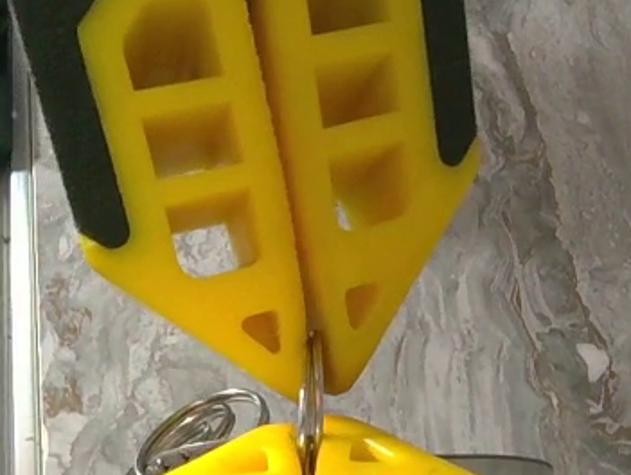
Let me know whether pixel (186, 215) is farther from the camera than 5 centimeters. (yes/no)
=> Yes
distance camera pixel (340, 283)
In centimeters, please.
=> Approx. 9.2 centimeters
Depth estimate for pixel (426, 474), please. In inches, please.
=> Approx. 3.0 inches
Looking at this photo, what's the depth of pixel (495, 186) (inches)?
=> Approx. 17.5 inches
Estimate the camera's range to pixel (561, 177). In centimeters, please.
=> Approx. 45.8 centimeters
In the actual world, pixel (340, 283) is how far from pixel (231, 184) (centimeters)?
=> Approx. 2.0 centimeters
